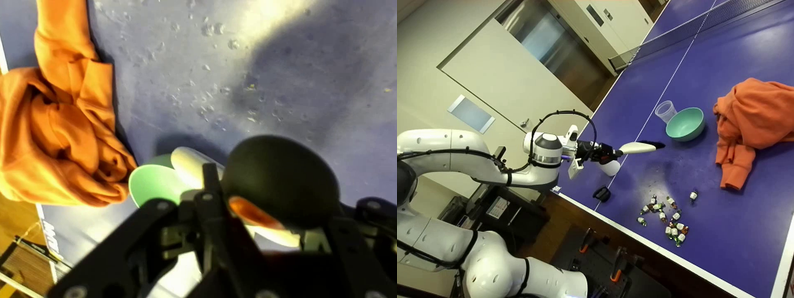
Compute the depth of the spot at (84, 24) in camera coordinates. Reply in plain English.
From where the picture was taken, the spot at (84, 24) is about 0.422 meters away.

Is the spot at (155, 182) further away from the camera than the table at (382, 165)? (yes/no)
Yes

What's the distance to the spot at (278, 117) from the camera position? Reply in plain English.
The distance from the camera to the spot at (278, 117) is 0.392 meters.

What depth does the camera see the spot at (28, 87) at? Reply in plain English.
The camera is separated from the spot at (28, 87) by 0.483 meters.

Depth of the spot at (200, 266) from the viewer? Reply in plain English.
The distance from the camera to the spot at (200, 266) is 0.120 meters.

If you stretched a string from the spot at (314, 100) straight to the table at (382, 165), how long would it be? Reply in plain English.
Measured in 3D, the distance from the spot at (314, 100) to the table at (382, 165) is 0.117 meters.

From the camera's point of view, is the spot at (314, 100) or the spot at (19, 212) farther away? Reply in plain English.
Seen from the camera, of the spot at (19, 212) and the spot at (314, 100) the further one is the spot at (19, 212).

